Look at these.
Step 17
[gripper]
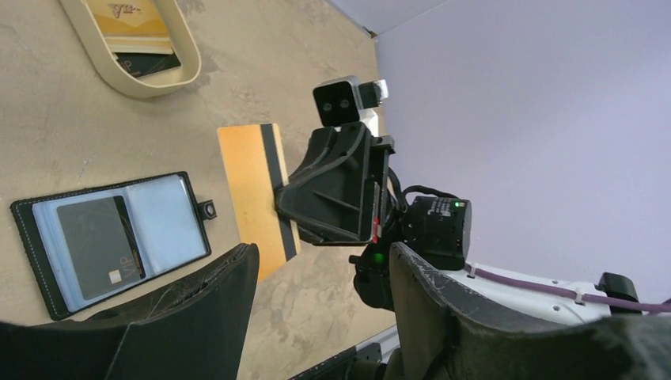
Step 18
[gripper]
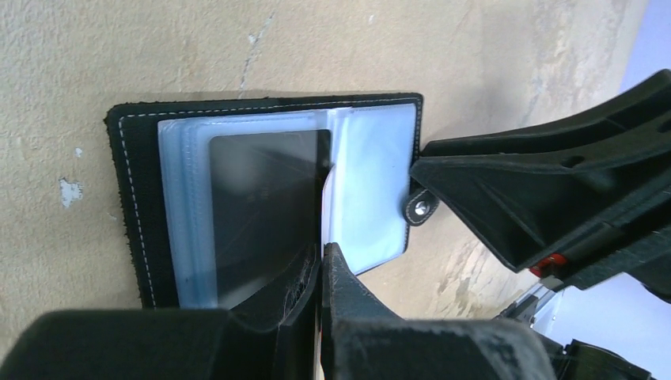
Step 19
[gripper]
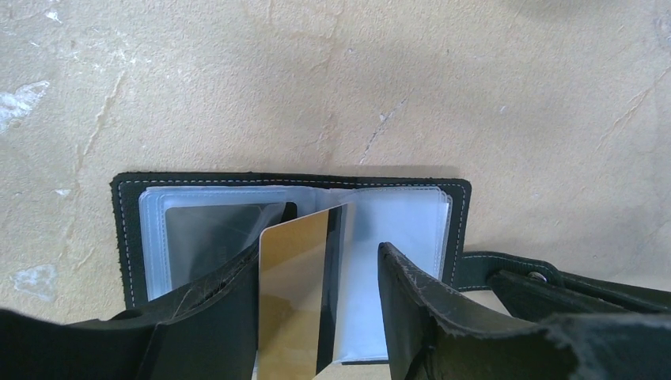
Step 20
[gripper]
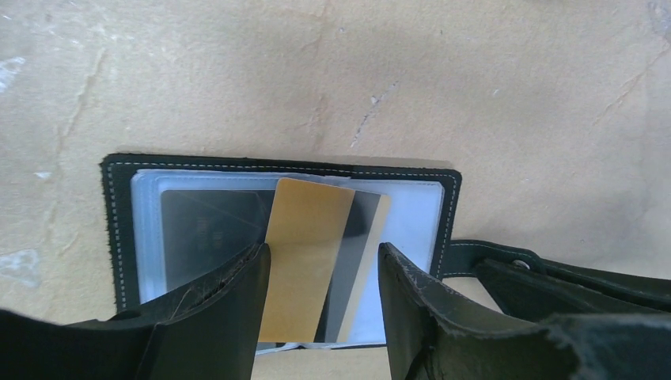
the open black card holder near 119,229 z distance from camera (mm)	140
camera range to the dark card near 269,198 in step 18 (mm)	144
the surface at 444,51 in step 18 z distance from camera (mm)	204
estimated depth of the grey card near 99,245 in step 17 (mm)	309
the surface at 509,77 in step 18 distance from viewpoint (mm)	272
